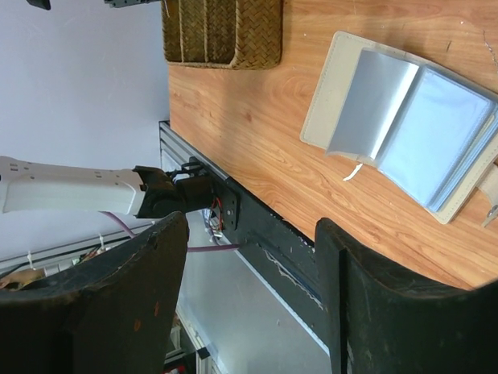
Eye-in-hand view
Query: Robot, how far forward along the tool axis is the woven tray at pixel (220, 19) from your fingertips? A rough figure will do.
Result: 365 millimeters.
Query: Lateral shift needed to align the end effector with the woven tray? A rough figure will do.
Result: Left: 52 millimeters.
